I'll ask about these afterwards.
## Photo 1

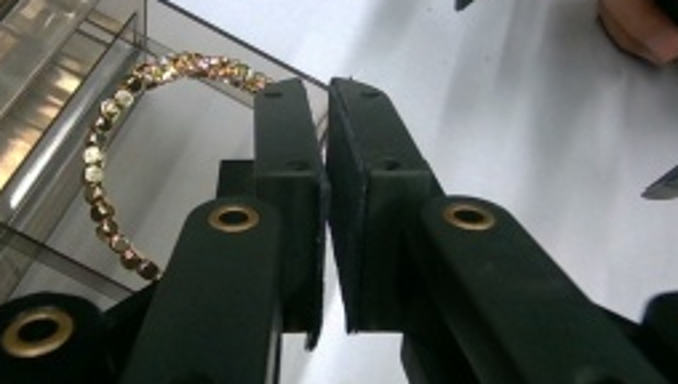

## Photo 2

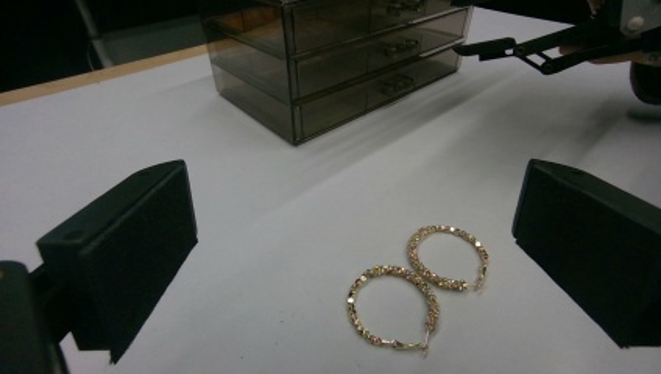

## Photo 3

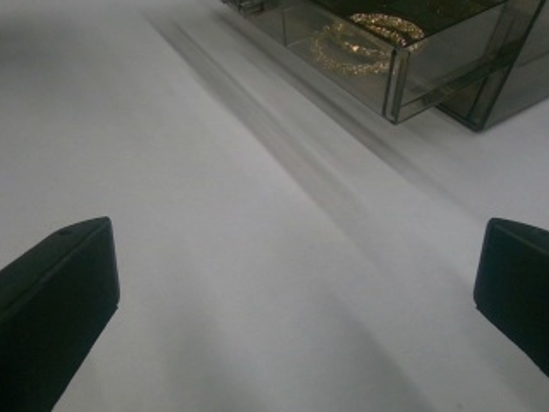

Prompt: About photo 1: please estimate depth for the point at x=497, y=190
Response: Roughly 245 millimeters from the viewpoint.

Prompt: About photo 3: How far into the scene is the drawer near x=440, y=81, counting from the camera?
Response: Around 152 millimeters.

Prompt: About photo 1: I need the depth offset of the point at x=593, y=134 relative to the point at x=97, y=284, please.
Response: Roughly 91 millimeters.

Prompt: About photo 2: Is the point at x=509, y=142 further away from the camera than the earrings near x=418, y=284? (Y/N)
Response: Y

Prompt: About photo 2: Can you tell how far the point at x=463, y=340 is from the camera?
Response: That's 153 millimeters.

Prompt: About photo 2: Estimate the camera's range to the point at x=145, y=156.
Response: Close to 265 millimeters.

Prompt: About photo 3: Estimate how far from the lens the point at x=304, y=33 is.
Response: It's roughly 171 millimeters from the lens.

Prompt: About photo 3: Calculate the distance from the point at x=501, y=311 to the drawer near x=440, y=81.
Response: Estimated: 102 millimeters.

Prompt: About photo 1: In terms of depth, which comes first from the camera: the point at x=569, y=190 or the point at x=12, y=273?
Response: The closer one is the point at x=12, y=273.

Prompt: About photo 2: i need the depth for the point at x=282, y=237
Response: 202 millimeters or so.

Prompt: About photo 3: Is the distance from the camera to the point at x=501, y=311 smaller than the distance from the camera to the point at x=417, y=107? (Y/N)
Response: Y

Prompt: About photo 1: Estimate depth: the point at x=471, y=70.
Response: The camera is 267 millimeters from the point at x=471, y=70.

